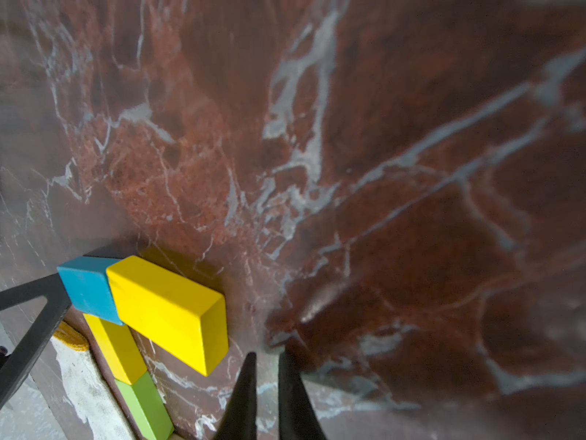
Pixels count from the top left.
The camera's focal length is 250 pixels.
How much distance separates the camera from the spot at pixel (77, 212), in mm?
The spot at pixel (77, 212) sits about 134 mm away.
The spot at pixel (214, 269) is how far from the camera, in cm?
Around 9.7 cm.
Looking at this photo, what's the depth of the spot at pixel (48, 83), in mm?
It's 106 mm away.
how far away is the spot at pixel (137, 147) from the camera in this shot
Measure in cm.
Roughly 9.3 cm.
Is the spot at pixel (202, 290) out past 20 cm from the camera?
No.
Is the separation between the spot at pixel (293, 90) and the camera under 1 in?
No.
